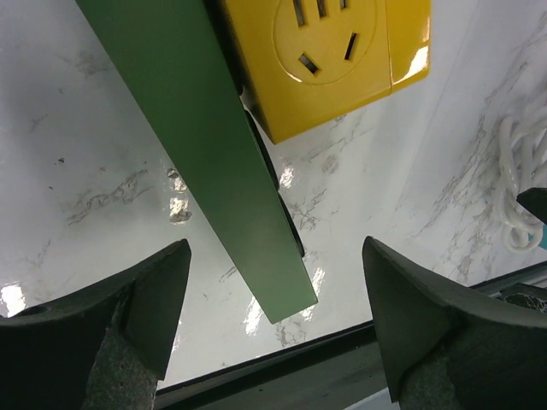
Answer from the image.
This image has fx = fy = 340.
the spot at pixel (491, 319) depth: 64 millimetres.
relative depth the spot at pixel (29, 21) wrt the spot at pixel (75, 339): 42 millimetres.
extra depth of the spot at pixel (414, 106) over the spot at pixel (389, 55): 114 millimetres.
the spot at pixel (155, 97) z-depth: 92 millimetres.
